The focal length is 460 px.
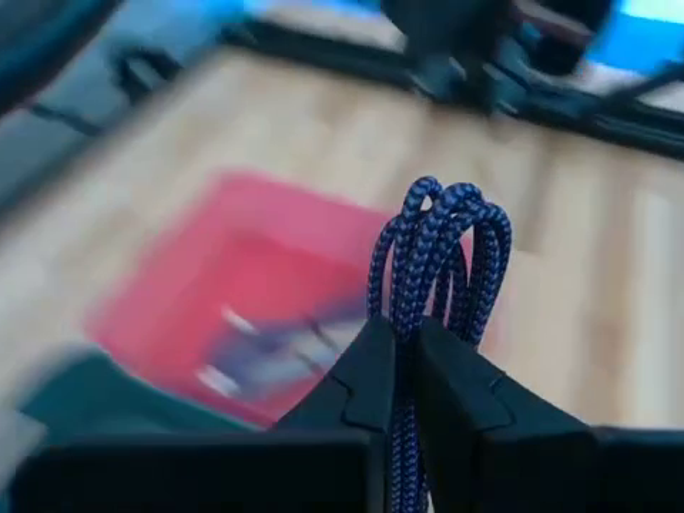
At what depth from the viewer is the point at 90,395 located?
314 mm

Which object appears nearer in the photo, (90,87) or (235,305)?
(235,305)

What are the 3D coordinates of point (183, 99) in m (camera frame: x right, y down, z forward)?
(-0.208, -0.207, 0.614)

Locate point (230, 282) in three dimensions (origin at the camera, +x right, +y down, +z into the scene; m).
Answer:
(-0.101, 0.024, 0.423)

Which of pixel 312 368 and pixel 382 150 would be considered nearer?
pixel 312 368

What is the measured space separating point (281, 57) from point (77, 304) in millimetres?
454

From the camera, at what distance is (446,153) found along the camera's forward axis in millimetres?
546

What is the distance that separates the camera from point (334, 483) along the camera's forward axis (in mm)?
36

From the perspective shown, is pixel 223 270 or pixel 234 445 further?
pixel 223 270

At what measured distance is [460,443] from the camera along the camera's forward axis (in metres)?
0.065

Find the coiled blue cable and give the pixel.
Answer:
(436, 257)

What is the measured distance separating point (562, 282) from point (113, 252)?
1.399ft

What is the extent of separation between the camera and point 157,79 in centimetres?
62.5

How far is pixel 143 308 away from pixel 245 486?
37.4 centimetres

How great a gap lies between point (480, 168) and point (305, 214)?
0.756 feet

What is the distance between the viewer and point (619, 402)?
0.350 metres

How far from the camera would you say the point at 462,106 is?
0.607m

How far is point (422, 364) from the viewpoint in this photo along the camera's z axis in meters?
0.085
